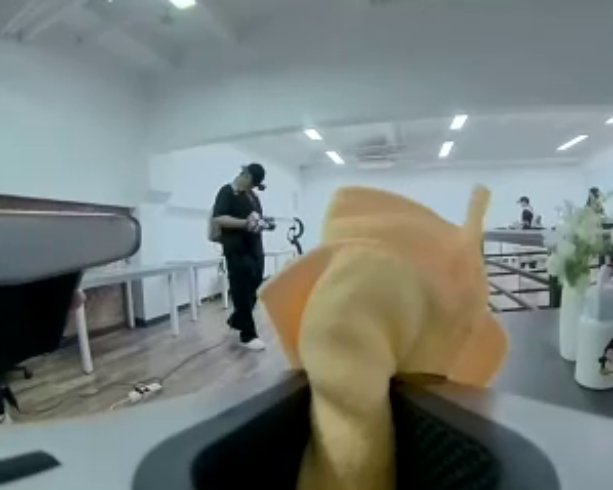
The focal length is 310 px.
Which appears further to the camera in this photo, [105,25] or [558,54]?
[105,25]

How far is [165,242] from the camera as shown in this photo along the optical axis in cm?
388.6

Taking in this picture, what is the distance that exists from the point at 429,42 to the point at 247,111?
6.518 feet

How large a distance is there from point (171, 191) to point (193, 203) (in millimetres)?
520

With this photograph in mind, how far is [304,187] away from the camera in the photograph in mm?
6113

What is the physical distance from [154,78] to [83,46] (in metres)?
1.023

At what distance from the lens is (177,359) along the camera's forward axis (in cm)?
263.3

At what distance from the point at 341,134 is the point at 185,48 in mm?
2682

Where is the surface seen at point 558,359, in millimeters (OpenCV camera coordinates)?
(531, 262, 519)

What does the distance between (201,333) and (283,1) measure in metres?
3.623

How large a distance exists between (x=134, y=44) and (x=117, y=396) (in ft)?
11.001

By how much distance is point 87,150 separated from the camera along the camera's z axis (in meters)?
2.860

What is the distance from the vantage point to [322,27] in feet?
8.952

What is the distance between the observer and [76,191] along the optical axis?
9.197 feet

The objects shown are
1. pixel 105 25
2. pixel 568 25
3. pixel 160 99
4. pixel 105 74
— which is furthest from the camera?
pixel 160 99

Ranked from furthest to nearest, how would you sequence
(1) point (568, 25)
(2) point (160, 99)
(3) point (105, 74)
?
(2) point (160, 99) > (3) point (105, 74) > (1) point (568, 25)

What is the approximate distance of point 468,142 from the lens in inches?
189.19

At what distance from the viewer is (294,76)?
114.09 inches

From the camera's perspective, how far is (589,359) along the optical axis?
389 mm

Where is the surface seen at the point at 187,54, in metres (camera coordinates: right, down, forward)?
(-1.503, -2.261, 3.286)

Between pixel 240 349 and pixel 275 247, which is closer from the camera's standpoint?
pixel 240 349

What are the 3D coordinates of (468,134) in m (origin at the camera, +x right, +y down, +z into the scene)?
(2.875, -1.977, 4.823)

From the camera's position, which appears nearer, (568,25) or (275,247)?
(568,25)
